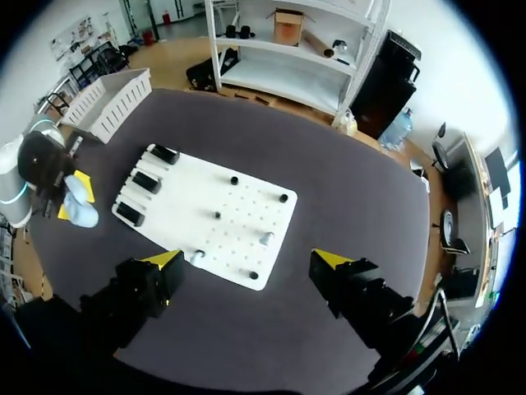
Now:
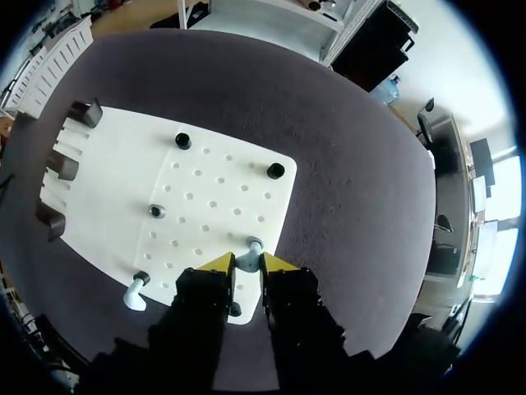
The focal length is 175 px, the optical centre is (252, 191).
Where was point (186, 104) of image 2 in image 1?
[234, 158]
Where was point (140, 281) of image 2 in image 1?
[200, 254]
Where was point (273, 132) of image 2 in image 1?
[284, 176]
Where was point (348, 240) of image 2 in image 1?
[332, 243]
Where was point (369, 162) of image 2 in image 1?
[352, 192]
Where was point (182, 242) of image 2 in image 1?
[229, 233]
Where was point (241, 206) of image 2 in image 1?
[264, 216]
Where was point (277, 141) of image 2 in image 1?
[286, 182]
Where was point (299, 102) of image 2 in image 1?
[302, 156]
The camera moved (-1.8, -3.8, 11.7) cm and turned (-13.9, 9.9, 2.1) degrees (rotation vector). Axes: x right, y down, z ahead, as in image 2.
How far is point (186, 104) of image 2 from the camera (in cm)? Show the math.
Same point in image 1: (234, 158)
Lens distortion: too large to triangulate
Estimated depth ≈ 15.0 cm
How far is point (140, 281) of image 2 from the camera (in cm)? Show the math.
Same point in image 1: (200, 254)
Lens distortion: too large to triangulate
Estimated depth ≈ 10.2 cm
